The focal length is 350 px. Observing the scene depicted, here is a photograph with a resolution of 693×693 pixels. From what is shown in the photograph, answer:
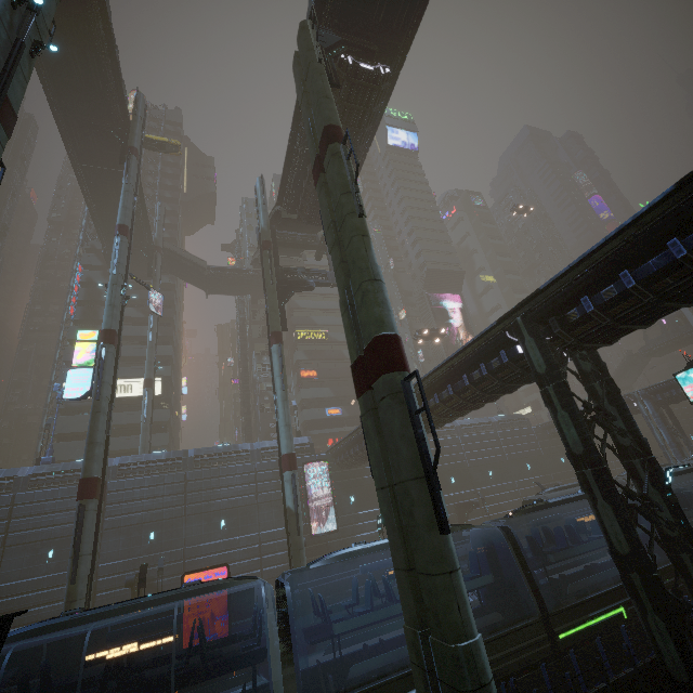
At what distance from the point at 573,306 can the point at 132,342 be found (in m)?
51.2

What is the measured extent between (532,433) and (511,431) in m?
3.45

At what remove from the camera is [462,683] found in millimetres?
6211

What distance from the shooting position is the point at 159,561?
24188 millimetres

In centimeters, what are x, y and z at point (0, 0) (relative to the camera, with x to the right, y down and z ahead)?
(-1042, -1042, 1044)

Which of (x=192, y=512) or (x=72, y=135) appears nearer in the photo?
(x=192, y=512)

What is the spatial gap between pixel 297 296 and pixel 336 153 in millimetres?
44543

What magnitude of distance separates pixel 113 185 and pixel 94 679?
4199 centimetres

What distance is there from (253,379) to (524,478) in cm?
3745

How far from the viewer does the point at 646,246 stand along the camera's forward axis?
32.3 feet

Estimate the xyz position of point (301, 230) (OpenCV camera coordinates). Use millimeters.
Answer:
(-4470, -11579, 34469)

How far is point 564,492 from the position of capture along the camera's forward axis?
142ft

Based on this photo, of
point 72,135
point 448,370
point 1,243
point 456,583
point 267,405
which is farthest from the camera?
point 1,243

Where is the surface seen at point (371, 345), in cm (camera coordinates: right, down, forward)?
(69, -1, 934)

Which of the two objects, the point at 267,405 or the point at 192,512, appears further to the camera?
the point at 267,405

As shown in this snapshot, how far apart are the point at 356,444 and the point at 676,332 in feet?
182

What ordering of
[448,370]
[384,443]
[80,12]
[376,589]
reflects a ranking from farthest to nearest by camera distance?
[80,12] > [448,370] > [376,589] > [384,443]

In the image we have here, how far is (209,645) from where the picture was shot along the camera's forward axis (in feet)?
31.5

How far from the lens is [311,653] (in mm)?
17984

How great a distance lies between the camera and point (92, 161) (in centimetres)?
3409

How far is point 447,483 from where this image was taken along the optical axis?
38.9 metres

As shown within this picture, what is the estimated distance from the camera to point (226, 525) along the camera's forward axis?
99.4ft

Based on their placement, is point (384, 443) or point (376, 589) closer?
point (384, 443)
